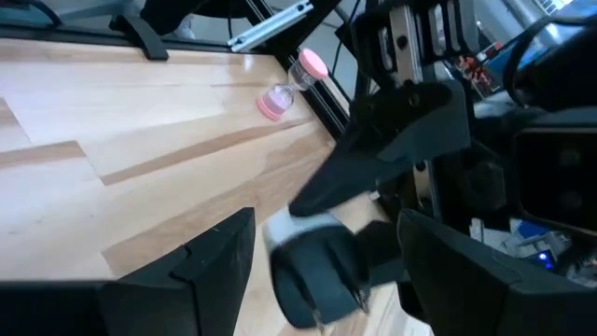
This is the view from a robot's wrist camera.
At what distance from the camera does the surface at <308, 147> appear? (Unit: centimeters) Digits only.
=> 46.1
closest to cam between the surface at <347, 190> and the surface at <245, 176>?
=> surface at <347, 190>
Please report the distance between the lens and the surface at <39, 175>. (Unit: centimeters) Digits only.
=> 20.2
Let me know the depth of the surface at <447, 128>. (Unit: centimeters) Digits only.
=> 12.3
